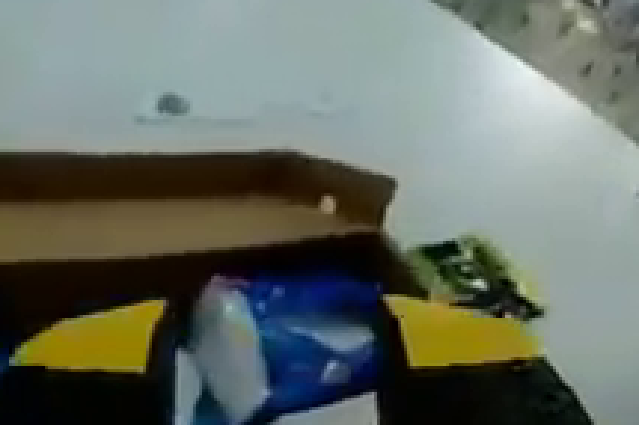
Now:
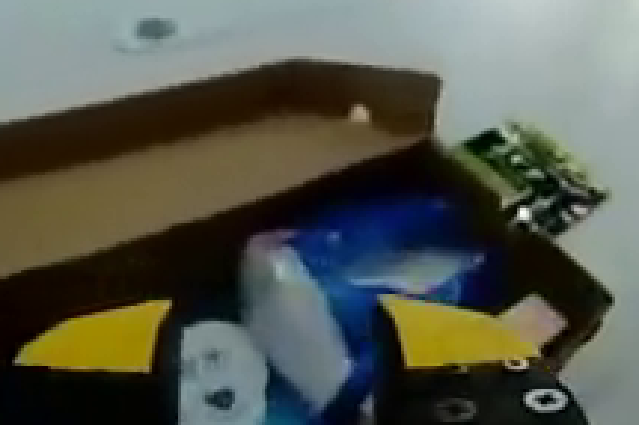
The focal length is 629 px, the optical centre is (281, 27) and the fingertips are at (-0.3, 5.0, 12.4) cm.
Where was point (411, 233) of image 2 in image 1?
[340, 303]
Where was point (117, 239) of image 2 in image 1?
[108, 255]
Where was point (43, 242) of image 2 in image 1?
[46, 247]
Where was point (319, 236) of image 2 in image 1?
[266, 289]
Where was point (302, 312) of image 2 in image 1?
[238, 346]
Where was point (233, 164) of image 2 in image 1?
[214, 222]
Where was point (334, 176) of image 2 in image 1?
[294, 244]
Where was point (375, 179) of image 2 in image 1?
[326, 256]
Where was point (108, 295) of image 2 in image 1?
[87, 300]
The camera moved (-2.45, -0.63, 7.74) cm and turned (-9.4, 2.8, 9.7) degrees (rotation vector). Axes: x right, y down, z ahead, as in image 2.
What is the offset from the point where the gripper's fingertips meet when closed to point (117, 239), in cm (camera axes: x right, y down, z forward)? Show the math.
Match in image 1: (108, 255)
Lens distortion: too large to triangulate
Estimated depth ≈ 28.2 cm
Right of the camera ≈ -7.9 cm
Down from the camera ≈ 10.1 cm
Offset = (right, down, depth) − fingertips = (-7.9, 10.1, 28.2) − (-0.3, 5.0, 12.4) = (-7.6, 5.1, 15.8) cm
Between the fingers? no
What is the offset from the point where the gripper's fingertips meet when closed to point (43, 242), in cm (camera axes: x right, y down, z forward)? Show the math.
Match in image 1: (46, 247)
Lens distortion: too large to triangulate
Estimated depth ≈ 28.7 cm
Right of the camera ≈ -12.0 cm
Down from the camera ≈ 10.8 cm
Offset = (right, down, depth) − fingertips = (-12.0, 10.8, 28.7) − (-0.3, 5.0, 12.4) = (-11.7, 5.8, 16.3) cm
Between the fingers? no
